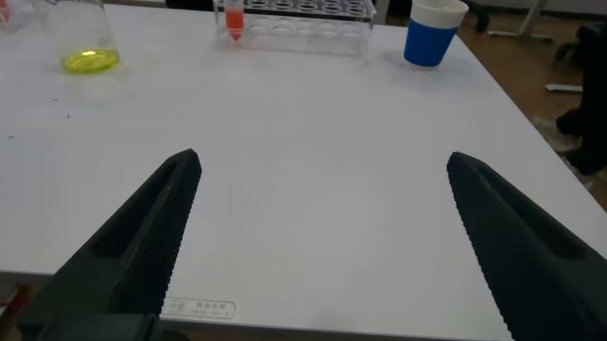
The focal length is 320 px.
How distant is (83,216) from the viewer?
261 millimetres

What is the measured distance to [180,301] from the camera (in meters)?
0.217

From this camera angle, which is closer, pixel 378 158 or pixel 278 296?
pixel 278 296

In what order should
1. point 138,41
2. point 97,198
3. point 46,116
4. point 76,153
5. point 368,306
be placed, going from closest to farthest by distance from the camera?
1. point 368,306
2. point 97,198
3. point 76,153
4. point 46,116
5. point 138,41

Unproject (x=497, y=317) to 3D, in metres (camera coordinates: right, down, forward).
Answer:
(0.138, 0.105, 0.226)

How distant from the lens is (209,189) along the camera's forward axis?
0.965ft

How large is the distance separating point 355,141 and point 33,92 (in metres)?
0.394

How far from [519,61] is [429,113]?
2535mm

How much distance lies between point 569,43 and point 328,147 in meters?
3.126

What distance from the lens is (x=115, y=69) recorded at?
43.8 cm

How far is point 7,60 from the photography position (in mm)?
434

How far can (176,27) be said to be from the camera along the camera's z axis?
0.561 m

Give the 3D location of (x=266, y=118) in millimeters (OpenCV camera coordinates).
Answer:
(-44, -62, 381)

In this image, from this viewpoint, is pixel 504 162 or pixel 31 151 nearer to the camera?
pixel 31 151

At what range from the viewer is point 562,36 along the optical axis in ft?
9.323

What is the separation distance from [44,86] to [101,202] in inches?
9.27

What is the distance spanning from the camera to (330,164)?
0.330 m
